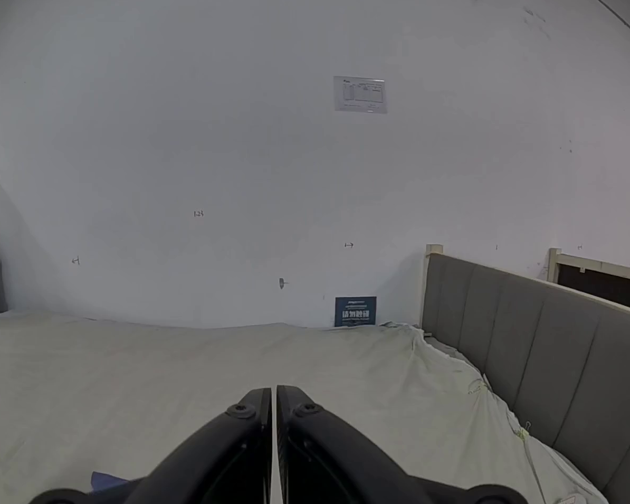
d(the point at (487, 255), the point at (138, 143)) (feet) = 5.5
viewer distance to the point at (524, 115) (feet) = 4.1
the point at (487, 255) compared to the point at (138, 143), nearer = point at (138, 143)
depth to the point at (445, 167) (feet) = 4.0
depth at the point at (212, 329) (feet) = 3.9
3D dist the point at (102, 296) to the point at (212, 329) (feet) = 1.8
